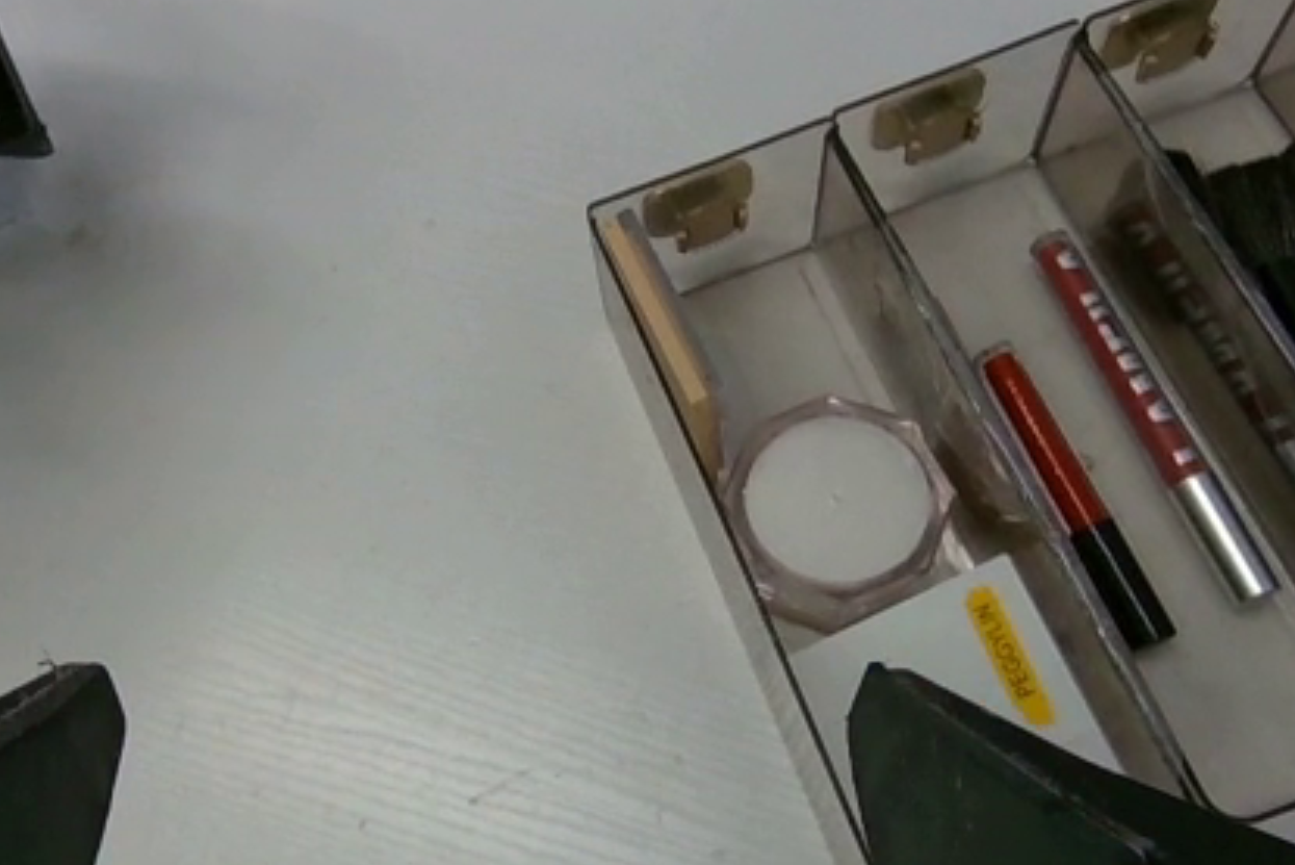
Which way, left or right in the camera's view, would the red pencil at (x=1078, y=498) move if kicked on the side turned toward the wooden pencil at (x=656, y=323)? right
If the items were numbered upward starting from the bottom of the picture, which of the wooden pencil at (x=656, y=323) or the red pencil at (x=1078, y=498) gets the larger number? the wooden pencil
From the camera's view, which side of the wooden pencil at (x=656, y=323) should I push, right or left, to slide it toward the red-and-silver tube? left
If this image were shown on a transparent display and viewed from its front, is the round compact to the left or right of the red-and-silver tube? left
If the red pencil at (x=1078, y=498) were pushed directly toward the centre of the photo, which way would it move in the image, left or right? left
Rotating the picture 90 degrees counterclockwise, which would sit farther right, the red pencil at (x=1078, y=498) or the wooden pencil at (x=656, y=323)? the red pencil
